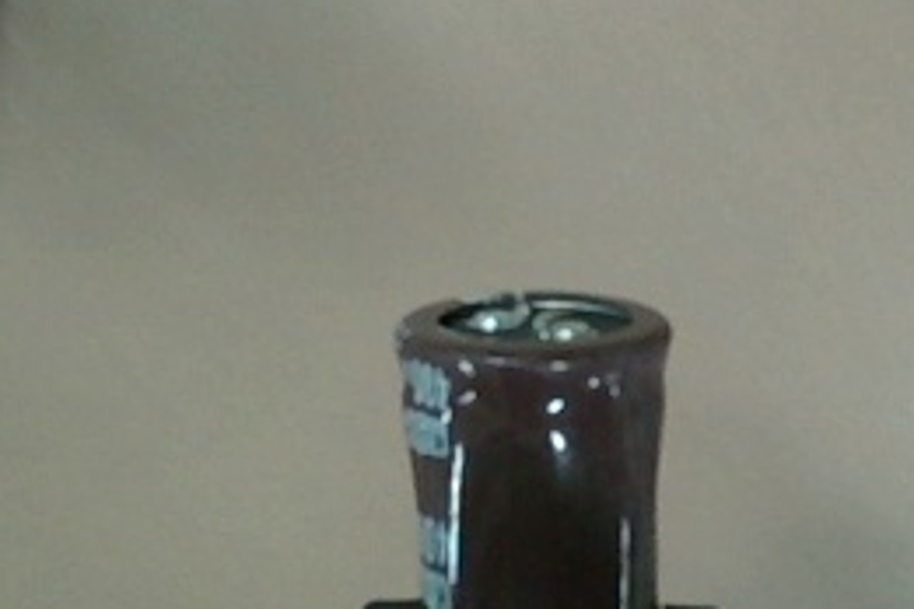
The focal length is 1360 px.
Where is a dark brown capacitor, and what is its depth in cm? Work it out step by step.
Location: (534, 589)
Edge pixels: (421, 598), (656, 598)
Apparent size = 656 - 421 = 235 px
Real size ~ 2.5 cm
Depth = focal length * real size / apparent size = 1360 * 2.5 / 235 = 14.5 cm
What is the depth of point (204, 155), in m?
0.33
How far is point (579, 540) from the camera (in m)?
0.14
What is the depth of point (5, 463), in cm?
34.1
